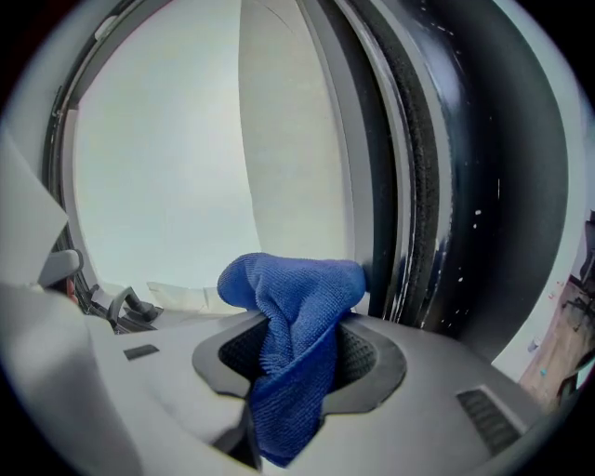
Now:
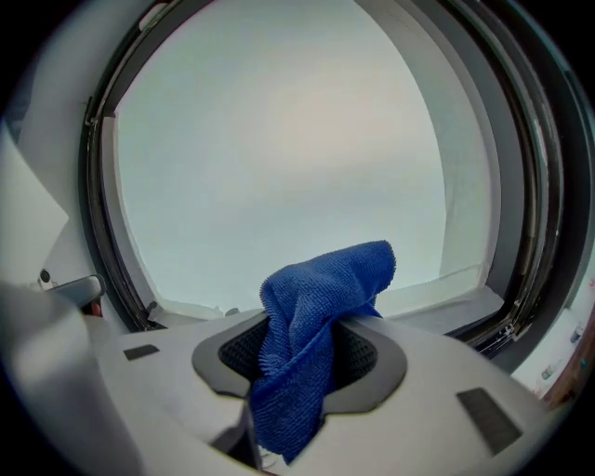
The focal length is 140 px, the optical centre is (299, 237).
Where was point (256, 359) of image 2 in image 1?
on the gripper
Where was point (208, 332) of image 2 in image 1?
on the gripper
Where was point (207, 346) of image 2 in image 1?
on the gripper
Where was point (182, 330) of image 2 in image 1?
on the gripper
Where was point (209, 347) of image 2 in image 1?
on the gripper
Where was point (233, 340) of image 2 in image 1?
on the gripper
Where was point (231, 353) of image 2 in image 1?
on the gripper
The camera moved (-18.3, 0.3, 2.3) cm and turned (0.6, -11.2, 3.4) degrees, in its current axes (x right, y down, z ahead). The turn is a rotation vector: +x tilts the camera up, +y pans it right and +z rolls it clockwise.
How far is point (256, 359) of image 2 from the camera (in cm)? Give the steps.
Same point in image 1: it moves with the camera, so can't triangulate
Depth ≈ 7.3 cm
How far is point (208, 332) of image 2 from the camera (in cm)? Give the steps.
Same point in image 1: it moves with the camera, so can't triangulate
Depth ≈ 6.0 cm
